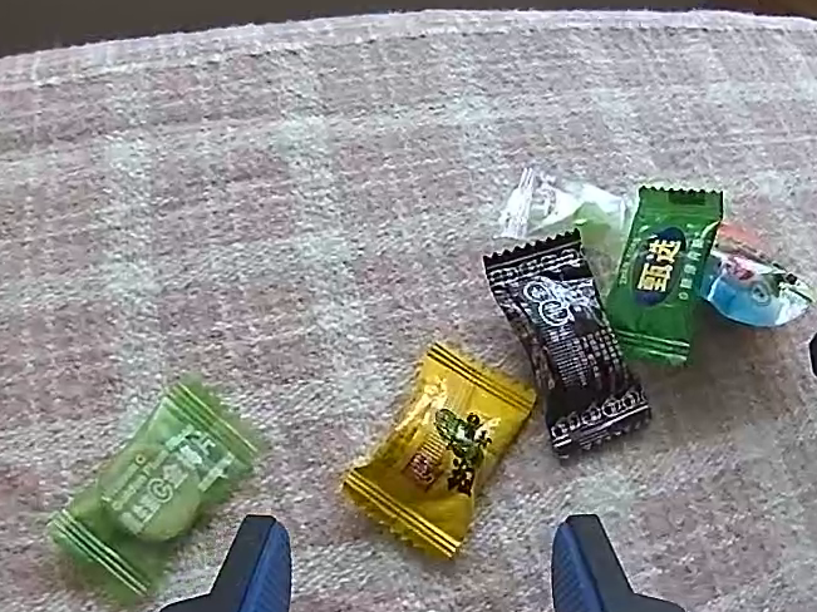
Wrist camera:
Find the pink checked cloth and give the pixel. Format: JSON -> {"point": [752, 607]}
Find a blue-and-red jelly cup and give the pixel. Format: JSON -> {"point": [752, 287]}
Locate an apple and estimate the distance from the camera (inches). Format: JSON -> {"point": null, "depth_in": null}
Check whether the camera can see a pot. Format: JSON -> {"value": false}
